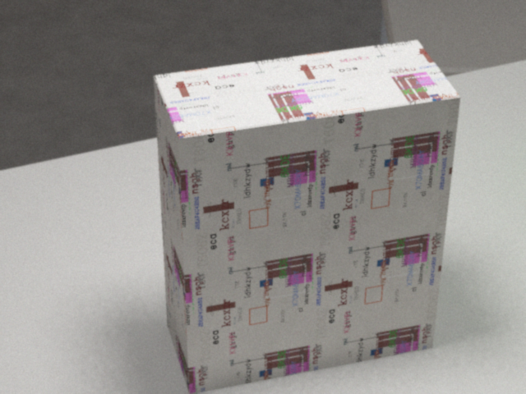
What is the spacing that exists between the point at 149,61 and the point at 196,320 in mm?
2272

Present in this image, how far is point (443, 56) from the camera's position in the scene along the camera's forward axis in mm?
2067

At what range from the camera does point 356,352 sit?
78.3 centimetres

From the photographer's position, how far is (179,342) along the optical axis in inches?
30.37

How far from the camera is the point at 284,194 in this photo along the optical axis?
2.284 feet

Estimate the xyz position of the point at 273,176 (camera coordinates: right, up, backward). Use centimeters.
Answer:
(0.6, 1.1, -68.7)

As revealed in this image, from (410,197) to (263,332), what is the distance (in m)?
0.119

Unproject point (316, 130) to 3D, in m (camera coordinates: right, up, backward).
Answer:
(0.028, 0.036, -0.677)

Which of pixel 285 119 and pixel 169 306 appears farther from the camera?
pixel 169 306

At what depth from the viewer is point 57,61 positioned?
2.959 m

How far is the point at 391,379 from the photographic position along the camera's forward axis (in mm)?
777

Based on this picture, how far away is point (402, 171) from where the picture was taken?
70.9 cm

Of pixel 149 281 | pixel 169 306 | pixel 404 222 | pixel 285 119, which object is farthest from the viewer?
pixel 149 281

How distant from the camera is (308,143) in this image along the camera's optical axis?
0.680 m

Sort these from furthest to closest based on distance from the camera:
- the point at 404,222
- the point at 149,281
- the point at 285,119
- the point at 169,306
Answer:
the point at 149,281
the point at 169,306
the point at 404,222
the point at 285,119

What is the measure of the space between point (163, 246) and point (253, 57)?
2.233 m

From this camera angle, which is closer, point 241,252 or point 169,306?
point 241,252

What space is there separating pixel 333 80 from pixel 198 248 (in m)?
0.118

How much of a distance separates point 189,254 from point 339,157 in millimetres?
98

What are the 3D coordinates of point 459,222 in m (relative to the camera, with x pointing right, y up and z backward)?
(0.140, -0.018, -0.906)

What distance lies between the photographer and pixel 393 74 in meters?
0.708

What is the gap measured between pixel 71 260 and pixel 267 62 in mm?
234
